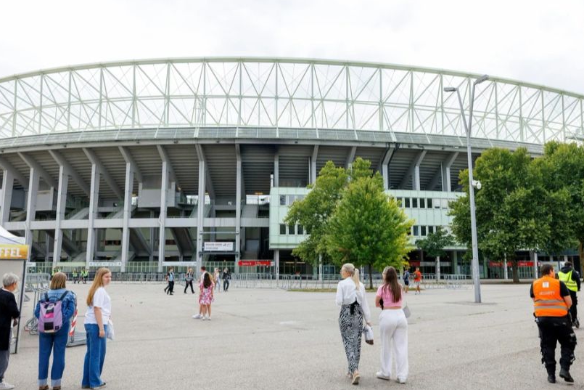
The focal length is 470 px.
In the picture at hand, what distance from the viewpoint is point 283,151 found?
180 ft

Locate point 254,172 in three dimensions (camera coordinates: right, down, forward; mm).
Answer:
(-4804, -2867, 59792)

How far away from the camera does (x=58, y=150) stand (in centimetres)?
5540

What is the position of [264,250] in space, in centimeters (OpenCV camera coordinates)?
(-378, 755, 6452)

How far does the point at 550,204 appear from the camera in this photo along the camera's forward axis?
131ft

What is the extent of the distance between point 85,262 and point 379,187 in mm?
42181

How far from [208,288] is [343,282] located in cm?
851

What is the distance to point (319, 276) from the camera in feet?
162

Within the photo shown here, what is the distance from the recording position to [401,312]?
6471 millimetres

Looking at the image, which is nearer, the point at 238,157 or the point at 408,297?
the point at 408,297

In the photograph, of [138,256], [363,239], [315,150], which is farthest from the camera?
[138,256]

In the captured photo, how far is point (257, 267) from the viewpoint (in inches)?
2193

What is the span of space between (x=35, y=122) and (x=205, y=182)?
26337 mm

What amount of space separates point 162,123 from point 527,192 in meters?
41.3

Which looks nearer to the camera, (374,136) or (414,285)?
(414,285)

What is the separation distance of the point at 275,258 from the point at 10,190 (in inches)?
1412

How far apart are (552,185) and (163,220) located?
134ft

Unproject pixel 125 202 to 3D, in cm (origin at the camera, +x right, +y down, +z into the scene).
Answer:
(-1952, 85, 5531)

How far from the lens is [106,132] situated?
54.7 metres

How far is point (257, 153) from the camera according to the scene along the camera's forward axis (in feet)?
180

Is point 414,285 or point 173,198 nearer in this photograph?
point 414,285

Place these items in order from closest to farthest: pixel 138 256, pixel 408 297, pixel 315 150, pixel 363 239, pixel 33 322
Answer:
pixel 33 322 < pixel 408 297 < pixel 363 239 < pixel 315 150 < pixel 138 256

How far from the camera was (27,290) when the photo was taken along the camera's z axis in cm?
2156
